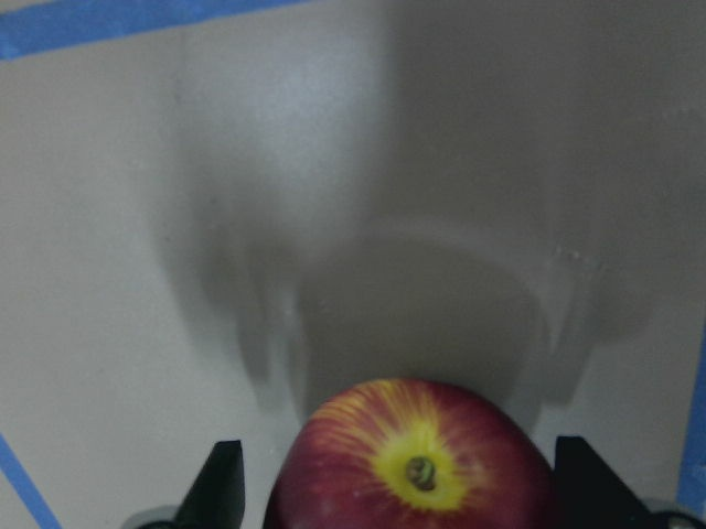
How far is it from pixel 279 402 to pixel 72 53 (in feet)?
0.357

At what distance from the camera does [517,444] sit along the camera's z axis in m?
0.133

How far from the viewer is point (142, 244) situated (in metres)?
0.137

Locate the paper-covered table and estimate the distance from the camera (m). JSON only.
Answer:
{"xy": [132, 276], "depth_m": 0.142}

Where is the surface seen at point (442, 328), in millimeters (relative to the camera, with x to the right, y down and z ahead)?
(24, 17, 140)

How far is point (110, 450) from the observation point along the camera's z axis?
0.177 metres

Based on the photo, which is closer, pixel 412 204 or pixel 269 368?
pixel 412 204

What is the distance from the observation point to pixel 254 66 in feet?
0.368

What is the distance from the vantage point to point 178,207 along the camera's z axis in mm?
130

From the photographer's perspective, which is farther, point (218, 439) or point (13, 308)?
point (218, 439)

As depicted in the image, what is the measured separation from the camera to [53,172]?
5.05 inches

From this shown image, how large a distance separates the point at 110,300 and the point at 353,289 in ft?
0.230

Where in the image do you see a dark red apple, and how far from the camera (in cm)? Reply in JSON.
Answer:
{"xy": [415, 462], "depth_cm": 12.6}

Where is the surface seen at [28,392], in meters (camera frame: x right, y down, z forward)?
(-0.107, 0.041, 0.166)

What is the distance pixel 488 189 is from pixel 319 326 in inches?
2.35

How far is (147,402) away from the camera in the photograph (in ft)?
0.540

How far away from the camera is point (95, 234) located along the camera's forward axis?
0.446 feet

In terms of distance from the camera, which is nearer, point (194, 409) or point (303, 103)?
point (303, 103)
